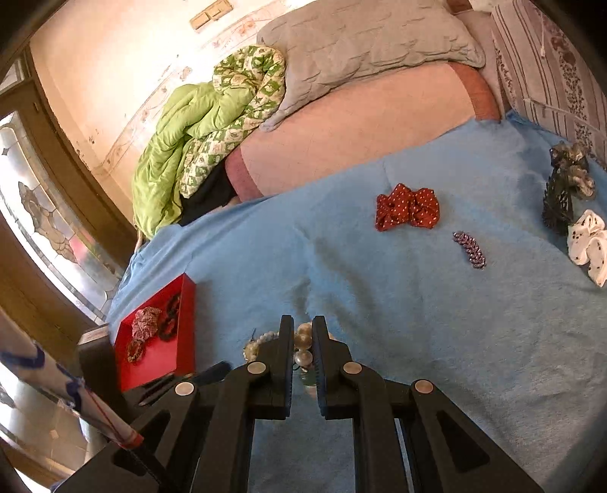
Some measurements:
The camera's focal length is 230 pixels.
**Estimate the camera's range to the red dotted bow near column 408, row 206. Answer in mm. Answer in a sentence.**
In camera coordinates, the red dotted bow near column 408, row 206 has a depth of 265 mm.

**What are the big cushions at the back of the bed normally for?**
They are normally used for resting your head or leaning against.

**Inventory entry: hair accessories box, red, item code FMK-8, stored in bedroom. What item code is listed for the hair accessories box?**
The item code listed is FMK-8.

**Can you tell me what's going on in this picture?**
A black gripper is held over a blue-covered bed with bows, hair accessories and an open red box on it, with pillows and a green quilt behind.

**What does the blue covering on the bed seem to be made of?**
It seems to be made of soft woven fabric.

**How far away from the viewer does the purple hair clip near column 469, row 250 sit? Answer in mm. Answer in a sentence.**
The range from the camera to the purple hair clip near column 469, row 250 is 204 mm.

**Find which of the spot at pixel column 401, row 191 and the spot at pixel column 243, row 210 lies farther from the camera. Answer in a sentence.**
As for the spot at pixel column 401, row 191 and the spot at pixel column 243, row 210, the farther away is the spot at pixel column 243, row 210.

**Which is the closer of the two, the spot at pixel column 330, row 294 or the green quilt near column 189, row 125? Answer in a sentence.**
Comparing the spot at pixel column 330, row 294 and the green quilt near column 189, row 125, the smaller distance from the camera belongs to the spot at pixel column 330, row 294.

